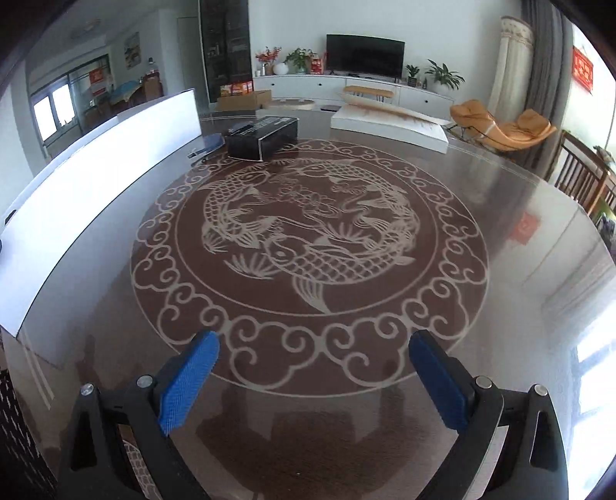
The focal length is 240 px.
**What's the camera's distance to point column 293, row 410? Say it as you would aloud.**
Eleven centimetres.

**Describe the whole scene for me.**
A shiny dark tabletop with a round fish design fills most of the view, with a black box and some white items resting on it. Two gripper fingers with blue pads reach in from the bottom. Behind the table are a television on a white cabinet, some potted plants, a tan chair and grey curtains.

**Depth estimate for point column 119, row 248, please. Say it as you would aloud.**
Nineteen centimetres.

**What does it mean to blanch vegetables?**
Boil them briefly, then cool them in ice water.

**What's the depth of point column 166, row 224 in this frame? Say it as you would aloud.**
Twenty-one centimetres.

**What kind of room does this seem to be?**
It looks like a living area in a home, seen across a glossy dark tabletop.

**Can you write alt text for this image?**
A gripper with blue-padded fingers over a glossy dark table decorated with a circular fish pattern, with a television and plants in the background.

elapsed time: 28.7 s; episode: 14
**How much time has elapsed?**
28.7 s

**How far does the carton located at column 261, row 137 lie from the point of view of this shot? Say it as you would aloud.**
Twenty-six centimetres.

